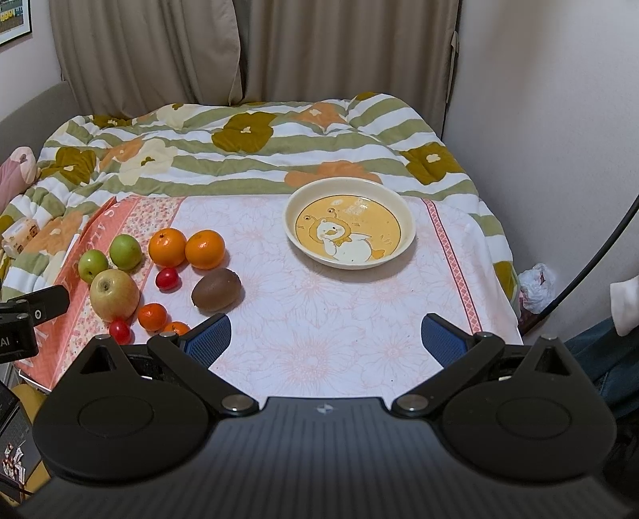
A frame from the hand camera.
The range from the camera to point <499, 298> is 33.8 cm.
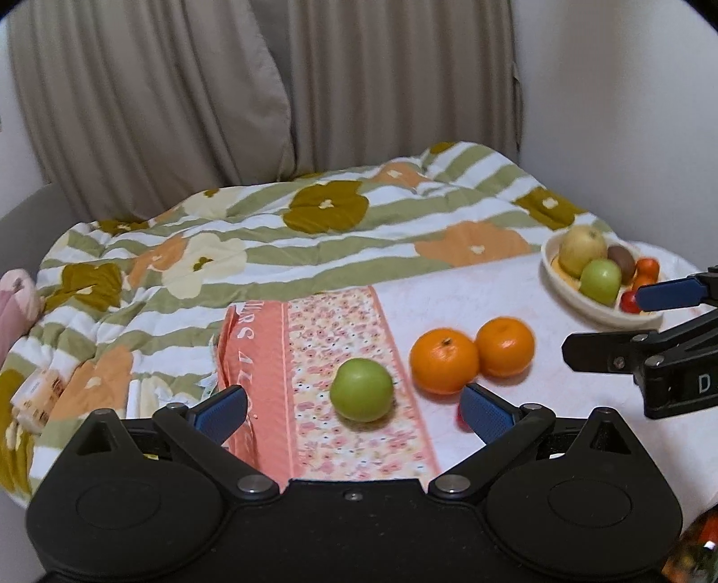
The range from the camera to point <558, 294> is 36.6 cm.
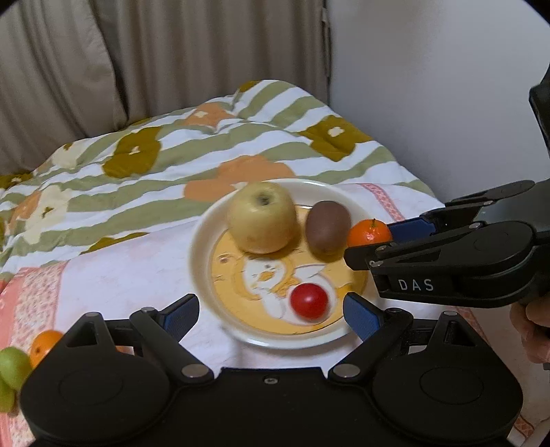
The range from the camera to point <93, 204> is 65.0 cm.
